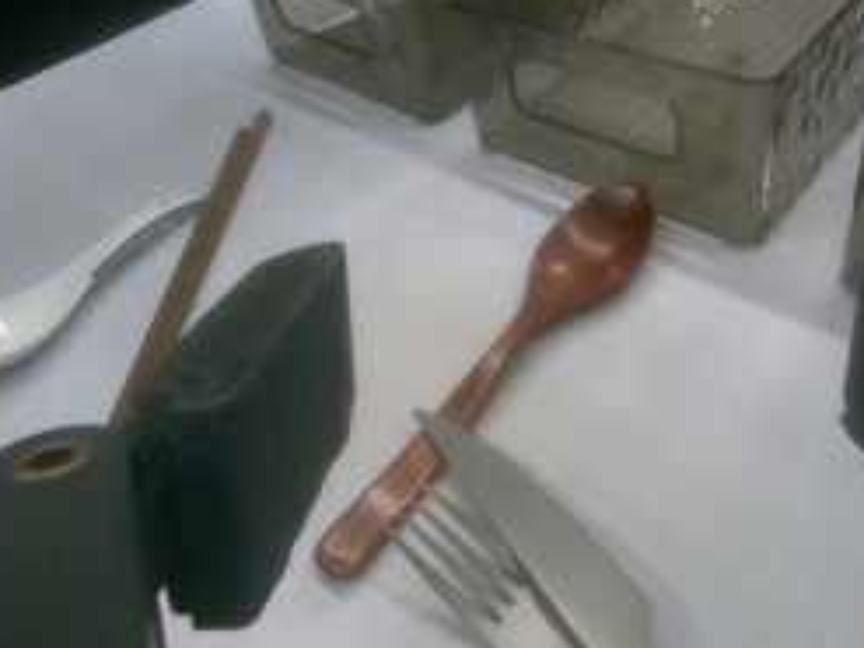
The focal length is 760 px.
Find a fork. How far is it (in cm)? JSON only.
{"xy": [477, 579], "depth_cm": 21.5}
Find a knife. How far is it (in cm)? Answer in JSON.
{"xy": [599, 600], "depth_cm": 20.0}
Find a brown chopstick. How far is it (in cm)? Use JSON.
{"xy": [173, 309], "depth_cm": 31.3}
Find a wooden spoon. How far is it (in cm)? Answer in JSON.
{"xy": [596, 243], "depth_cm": 29.1}
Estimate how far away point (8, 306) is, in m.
0.321
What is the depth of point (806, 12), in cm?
44.0
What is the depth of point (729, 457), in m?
0.237
